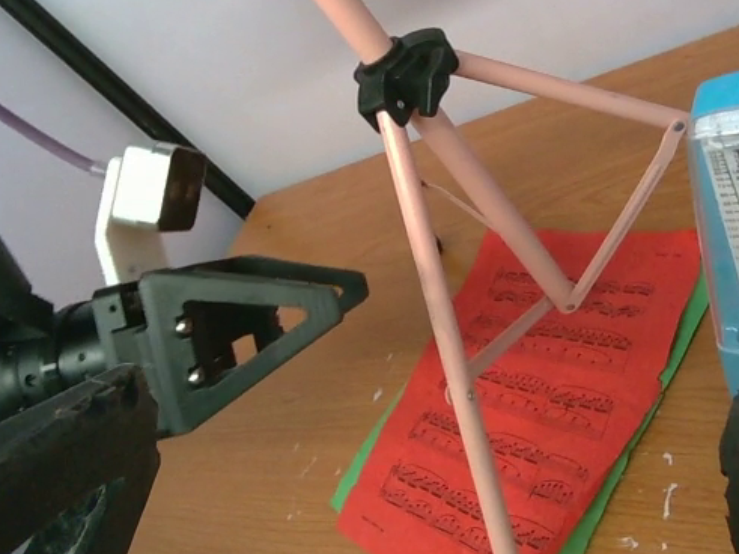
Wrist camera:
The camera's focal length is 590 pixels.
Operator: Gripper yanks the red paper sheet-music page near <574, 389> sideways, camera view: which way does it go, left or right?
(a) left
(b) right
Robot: a
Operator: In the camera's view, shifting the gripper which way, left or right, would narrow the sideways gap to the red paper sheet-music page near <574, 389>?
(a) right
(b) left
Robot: a
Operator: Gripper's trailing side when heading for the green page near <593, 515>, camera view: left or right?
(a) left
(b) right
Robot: a
